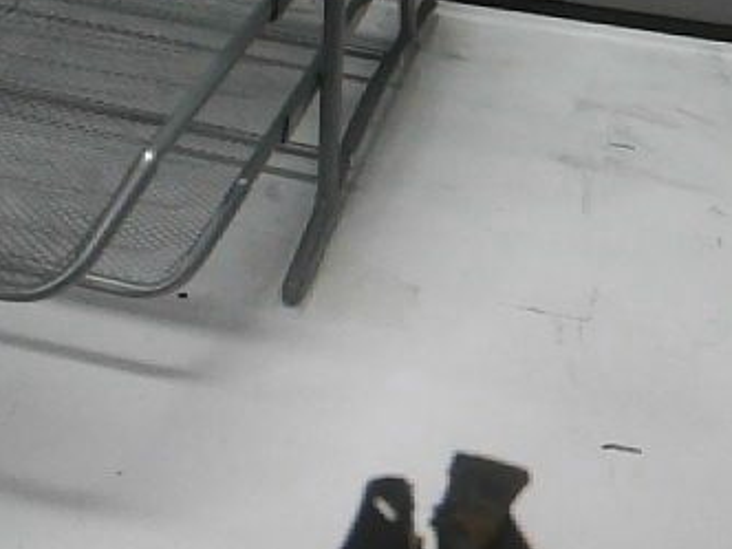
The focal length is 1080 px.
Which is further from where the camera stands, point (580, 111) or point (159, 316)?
point (580, 111)

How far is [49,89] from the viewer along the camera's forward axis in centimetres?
57.0

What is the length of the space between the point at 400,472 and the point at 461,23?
351 mm

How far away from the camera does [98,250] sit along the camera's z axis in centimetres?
34.3

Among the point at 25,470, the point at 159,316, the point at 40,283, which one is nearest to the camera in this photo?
the point at 40,283

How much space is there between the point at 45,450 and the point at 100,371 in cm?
4.3

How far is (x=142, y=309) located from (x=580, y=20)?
1.178 feet

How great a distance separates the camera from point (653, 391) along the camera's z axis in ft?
1.470

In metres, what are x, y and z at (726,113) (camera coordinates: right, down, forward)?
(0.204, -0.091, 0.607)

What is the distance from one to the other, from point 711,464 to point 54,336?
27.2 cm

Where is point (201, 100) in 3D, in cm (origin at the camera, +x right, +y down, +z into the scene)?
(-5.7, -6.0, 37.8)

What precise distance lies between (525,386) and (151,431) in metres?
0.152

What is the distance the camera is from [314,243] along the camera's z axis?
1.631ft

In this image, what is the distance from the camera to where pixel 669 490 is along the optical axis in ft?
1.345

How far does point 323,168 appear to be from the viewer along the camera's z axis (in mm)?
500

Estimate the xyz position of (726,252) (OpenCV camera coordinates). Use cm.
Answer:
(17.4, -1.1, 51.7)

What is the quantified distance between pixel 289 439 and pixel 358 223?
13.7 centimetres

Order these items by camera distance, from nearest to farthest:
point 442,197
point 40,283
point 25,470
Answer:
point 40,283 < point 25,470 < point 442,197

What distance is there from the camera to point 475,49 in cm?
65.2

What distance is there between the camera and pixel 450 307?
1.584ft

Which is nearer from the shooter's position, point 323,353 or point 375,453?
point 375,453

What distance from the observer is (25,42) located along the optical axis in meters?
0.603

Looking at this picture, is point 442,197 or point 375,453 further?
point 442,197
